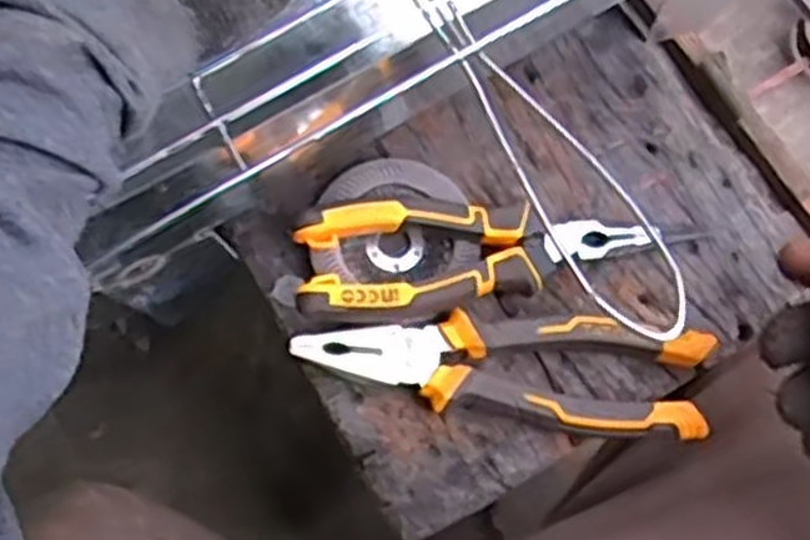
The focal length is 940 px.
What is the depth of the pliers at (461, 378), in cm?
44.2
